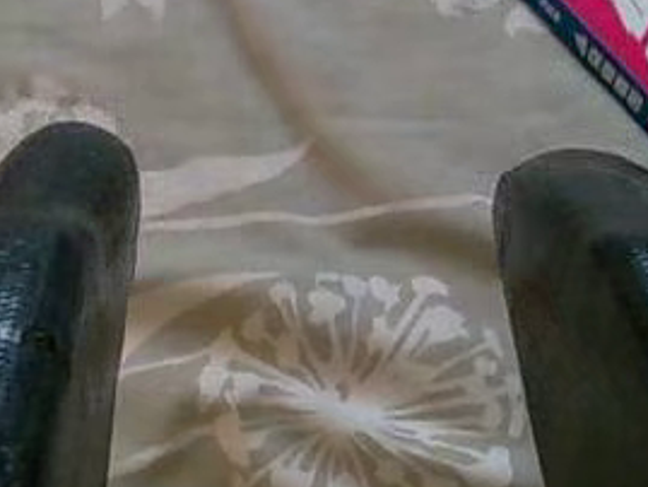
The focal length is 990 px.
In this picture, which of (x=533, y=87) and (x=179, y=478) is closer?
(x=179, y=478)

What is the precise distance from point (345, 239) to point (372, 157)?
2.6 centimetres

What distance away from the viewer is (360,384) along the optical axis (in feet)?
0.84

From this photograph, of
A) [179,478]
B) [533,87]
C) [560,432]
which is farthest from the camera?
[533,87]

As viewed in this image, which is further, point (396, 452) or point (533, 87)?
point (533, 87)

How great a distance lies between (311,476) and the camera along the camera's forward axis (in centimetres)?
25.0

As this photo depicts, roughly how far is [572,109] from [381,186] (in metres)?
0.06

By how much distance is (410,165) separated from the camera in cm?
27.8

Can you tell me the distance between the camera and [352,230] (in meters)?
0.27

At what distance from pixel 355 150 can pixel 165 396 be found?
87 mm

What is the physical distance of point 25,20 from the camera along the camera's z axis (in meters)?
0.28

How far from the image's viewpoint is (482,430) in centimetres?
25.7

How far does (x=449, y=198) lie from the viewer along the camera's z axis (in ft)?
0.90

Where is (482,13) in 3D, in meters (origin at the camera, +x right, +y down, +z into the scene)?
(0.049, -0.071, 0.298)

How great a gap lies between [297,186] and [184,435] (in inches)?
2.91

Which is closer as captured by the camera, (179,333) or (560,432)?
(560,432)

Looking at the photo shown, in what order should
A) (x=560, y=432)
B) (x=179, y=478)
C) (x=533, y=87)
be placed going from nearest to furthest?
(x=560, y=432), (x=179, y=478), (x=533, y=87)

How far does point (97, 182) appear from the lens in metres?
0.09

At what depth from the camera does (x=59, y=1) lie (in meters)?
0.29

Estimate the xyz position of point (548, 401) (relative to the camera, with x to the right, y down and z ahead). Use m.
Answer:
(0.021, 0.014, 0.094)

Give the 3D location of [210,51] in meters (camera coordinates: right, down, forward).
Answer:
(-0.034, -0.058, 0.287)

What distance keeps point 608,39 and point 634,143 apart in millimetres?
32

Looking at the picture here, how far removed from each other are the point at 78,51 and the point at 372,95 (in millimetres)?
89
